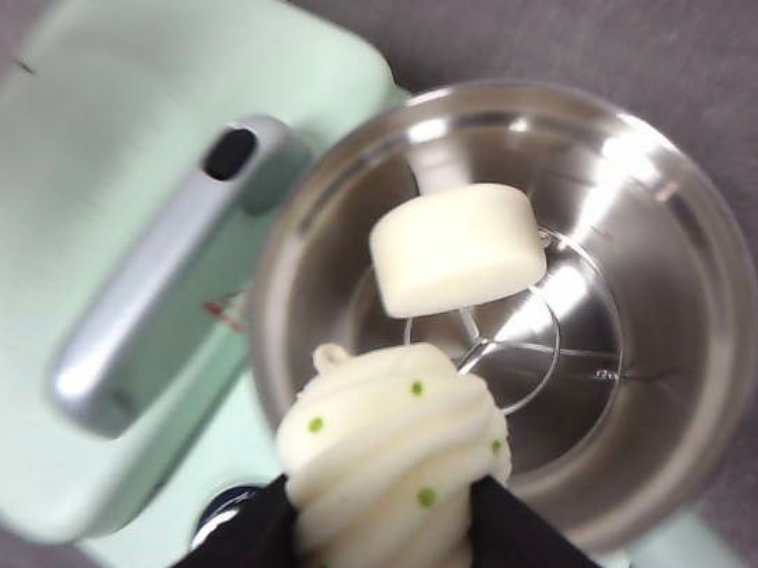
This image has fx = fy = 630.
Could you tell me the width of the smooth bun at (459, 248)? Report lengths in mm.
It's about 42 mm across.

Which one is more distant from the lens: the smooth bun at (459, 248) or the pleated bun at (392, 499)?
the smooth bun

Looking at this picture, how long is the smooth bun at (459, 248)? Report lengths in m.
It's about 0.06 m long.

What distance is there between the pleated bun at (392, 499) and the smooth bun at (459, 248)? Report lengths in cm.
Best guess: 13 cm.

